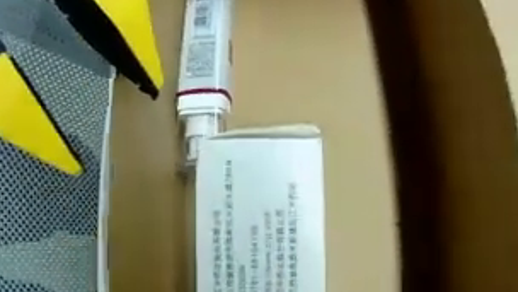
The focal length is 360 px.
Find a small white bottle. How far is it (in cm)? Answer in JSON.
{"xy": [203, 94], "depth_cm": 18.8}
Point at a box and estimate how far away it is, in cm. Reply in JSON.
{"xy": [438, 43], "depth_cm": 16.0}
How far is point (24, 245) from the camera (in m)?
0.201
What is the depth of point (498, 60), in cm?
11.6
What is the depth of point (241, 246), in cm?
7.6
